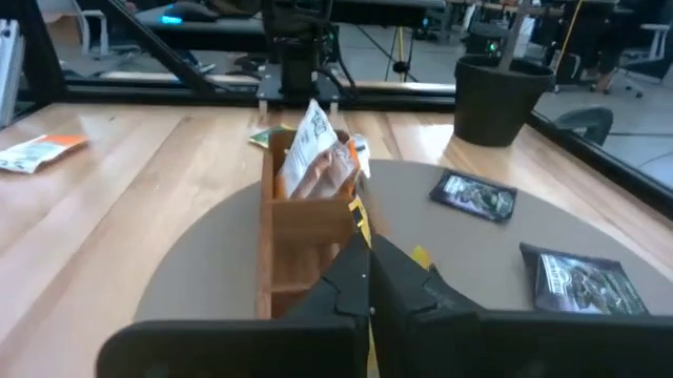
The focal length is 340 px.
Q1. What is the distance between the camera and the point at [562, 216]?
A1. approx. 32.1 cm

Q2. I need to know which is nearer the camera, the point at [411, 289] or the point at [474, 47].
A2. the point at [411, 289]

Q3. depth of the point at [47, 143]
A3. approx. 36.8 cm

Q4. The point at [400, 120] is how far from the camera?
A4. approx. 51.9 cm

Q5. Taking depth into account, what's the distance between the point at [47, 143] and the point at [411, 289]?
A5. approx. 45.0 cm

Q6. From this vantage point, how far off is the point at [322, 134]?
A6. approx. 24.0 cm

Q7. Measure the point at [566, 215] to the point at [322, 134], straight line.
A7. approx. 25.3 cm

